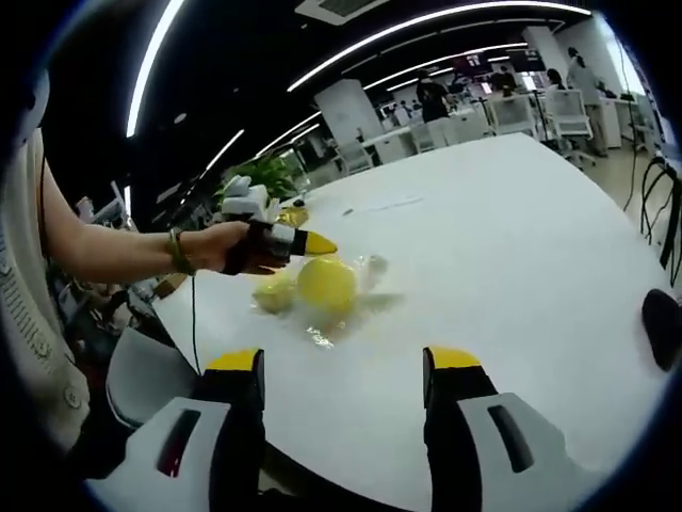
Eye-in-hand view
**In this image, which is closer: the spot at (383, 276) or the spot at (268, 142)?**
In the comparison between the spot at (383, 276) and the spot at (268, 142), the closer to the camera is the spot at (383, 276).

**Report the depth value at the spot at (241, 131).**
The camera sees the spot at (241, 131) at a depth of 445.1cm.

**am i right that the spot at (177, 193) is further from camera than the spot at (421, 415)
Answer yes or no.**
yes

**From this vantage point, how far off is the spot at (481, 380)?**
The z-distance from the camera to the spot at (481, 380) is 6.7cm.

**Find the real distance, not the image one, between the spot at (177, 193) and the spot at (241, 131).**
The distance from the spot at (177, 193) to the spot at (241, 131) is 236.8cm.

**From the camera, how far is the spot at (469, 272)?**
The z-distance from the camera to the spot at (469, 272) is 27.0cm.

